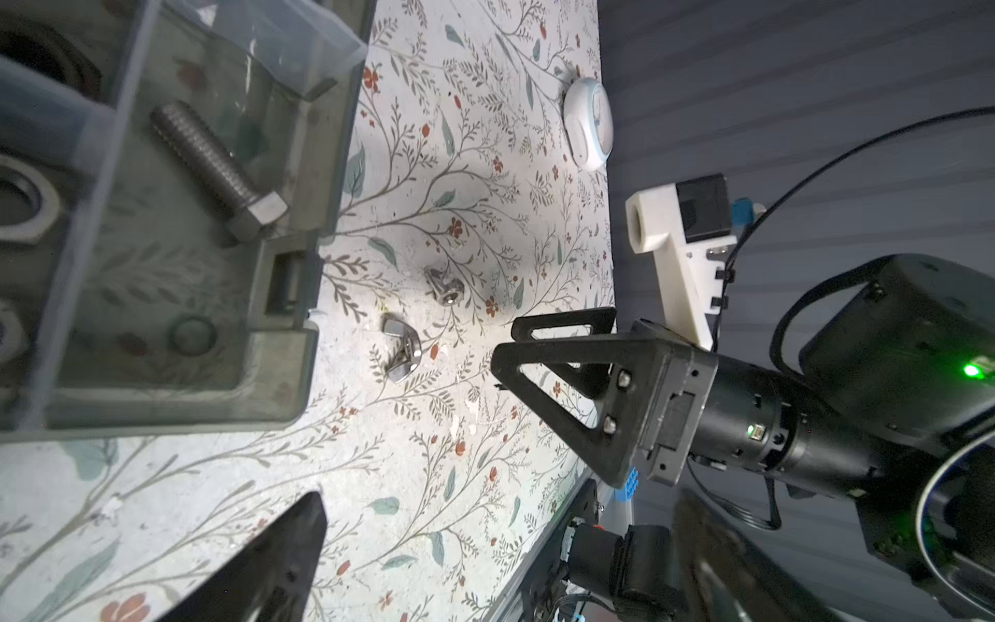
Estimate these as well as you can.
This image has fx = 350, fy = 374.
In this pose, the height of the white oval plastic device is 39 mm.
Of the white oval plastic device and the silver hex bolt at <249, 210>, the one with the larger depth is the white oval plastic device.
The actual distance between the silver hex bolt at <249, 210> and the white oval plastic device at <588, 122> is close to 411 mm.
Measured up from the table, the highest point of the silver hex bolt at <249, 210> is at 27 mm.
